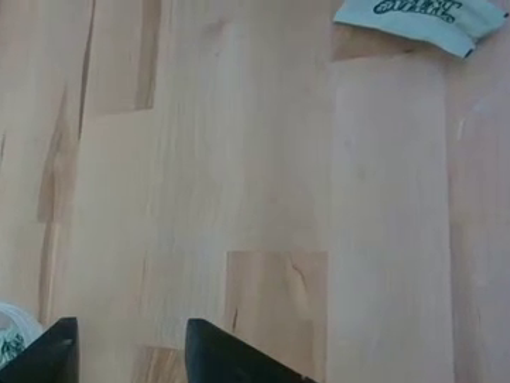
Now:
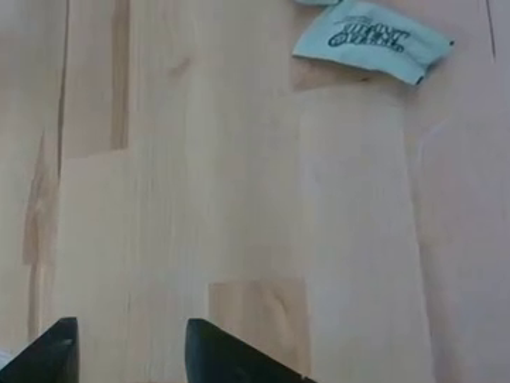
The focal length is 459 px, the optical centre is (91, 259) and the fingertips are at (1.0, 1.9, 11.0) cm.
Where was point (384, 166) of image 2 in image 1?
[422, 141]
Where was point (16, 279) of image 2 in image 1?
[29, 235]
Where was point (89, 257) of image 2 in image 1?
[106, 219]
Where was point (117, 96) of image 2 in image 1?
[146, 54]
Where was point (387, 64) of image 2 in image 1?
[435, 34]
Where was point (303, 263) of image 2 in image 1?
[327, 236]
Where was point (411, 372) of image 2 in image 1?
[430, 355]
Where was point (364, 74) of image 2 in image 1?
[409, 44]
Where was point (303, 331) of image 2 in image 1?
[321, 306]
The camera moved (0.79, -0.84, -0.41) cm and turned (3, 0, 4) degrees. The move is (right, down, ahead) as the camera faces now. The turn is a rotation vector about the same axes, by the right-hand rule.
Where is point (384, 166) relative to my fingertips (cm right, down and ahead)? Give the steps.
In image 1: (422, 141)
Lens distortion: small
Without the rotation = (422, 141) rotated by (-3, 0, -4) degrees = (410, 144)
Disparity in x = 410 - 384 = 26 px
Pixels from centre = 410 - 91 = 319 px
Depth = (focal length × move right - pixels from centre × move ahead) / disparity = (459 × 0.79 - 319 × (-0.41)) / 26 = (362.61 - (-130.79)) / 26 = 493.4 / 26 = 19.0 cm
Right of the camera ≈ 12.3 cm
Down from the camera ≈ -3.9 cm
From the fingertips = (right, down, depth) - fingertips = (12.3, -3.9, 19.0) - (1.0, 1.9, 11.0) = (11.3, -5.8, 8.0) cm
Between the fingers? no
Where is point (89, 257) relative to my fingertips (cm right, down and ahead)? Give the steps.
In image 1: (106, 219)
Lens distortion: small
Without the rotation = (106, 219) rotated by (-3, 0, -4) degrees = (104, 242)
Disparity in x = 104 - 89 = 15 px
Pixels from centre = 104 - 91 = 13 px
Depth = (focal length × move right - pixels from centre × move ahead) / disparity = (459 × 0.79 - 13 × (-0.41)) / 15 = (362.61 - (-5.33)) / 15 = 367.94 / 15 = 24.5 cm
Right of the camera = (x - centre x) × depth / focal length = (89 - 91) × 24.5 / 459 = -0.1 cm
Down from the camera = (y - centre y) × depth / focal length = (257 - 259) × 24.5 / 459 = -0.1 cm
From the fingertips = (right, down, depth) - fingertips = (-0.1, -0.1, 24.5) - (1.0, 1.9, 11.0) = (-1.1, -2.0, 13.5) cm
Between the fingers? no
